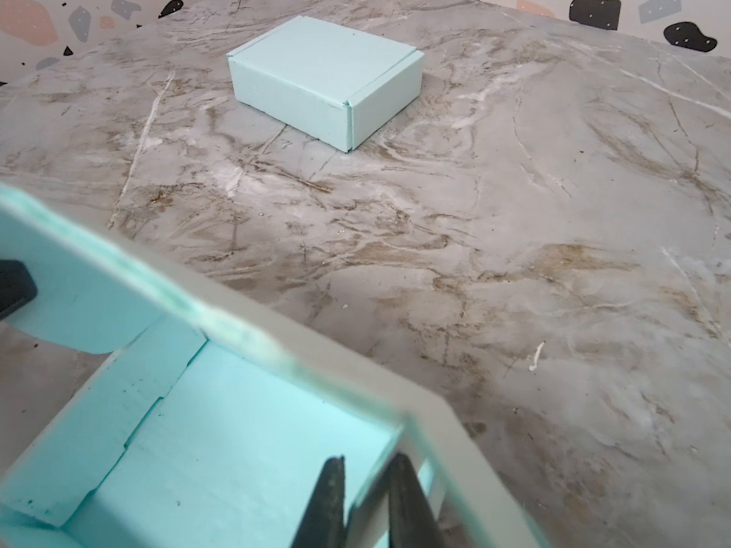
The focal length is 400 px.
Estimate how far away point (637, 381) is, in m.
0.205
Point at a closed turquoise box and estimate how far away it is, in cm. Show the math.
Location: (322, 73)
Edge pixels: (227, 55), (405, 106)
Apparent size = √((405 − 227)² + (106 − 55)²) = 185 px
Real size ≈ 17.2 cm
Distance from the camera = focal length × real size ÷ apparent size = 400 × 17.2 ÷ 185 = 37.2 cm
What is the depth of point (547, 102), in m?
0.369
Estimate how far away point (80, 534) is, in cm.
18.5
